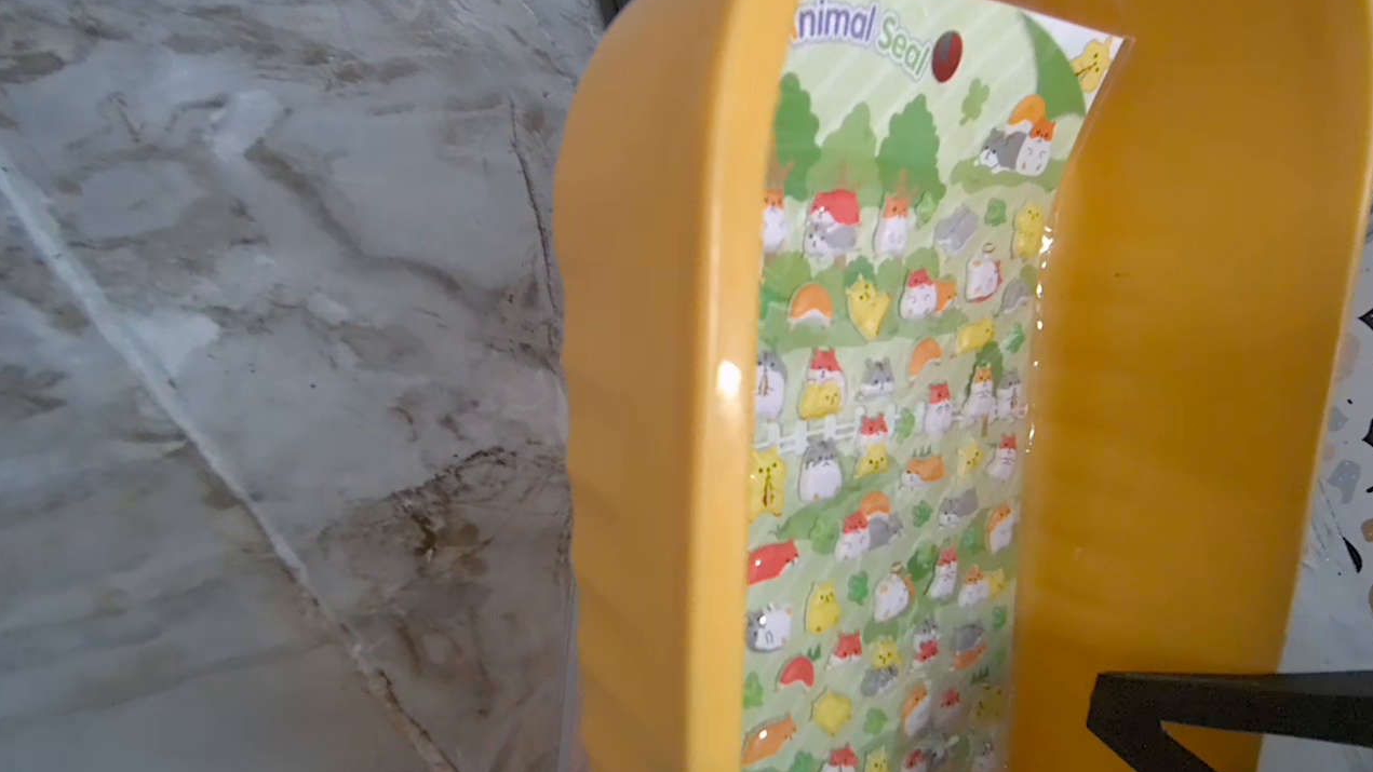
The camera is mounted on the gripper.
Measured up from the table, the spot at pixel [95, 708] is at 0.0cm.
